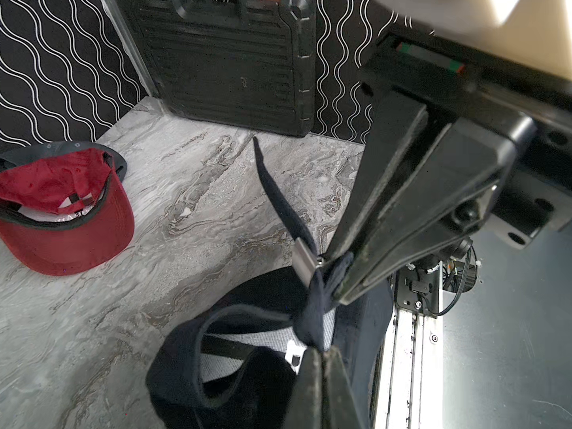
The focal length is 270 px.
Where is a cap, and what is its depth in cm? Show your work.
Pixel: (72, 183)
Edge pixels: (34, 162), (75, 273)
Size in the image = sqrt((75 - 34)^2 + (273 - 162)^2) = 118 px
Actual size ≈ 21.7 cm
Distance from the camera = focal length * actual size / size in the image = 270 * 21.7 / 118 = 49.7 cm
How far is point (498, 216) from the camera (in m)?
0.119
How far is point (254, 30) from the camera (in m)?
0.478
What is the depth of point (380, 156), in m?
0.114
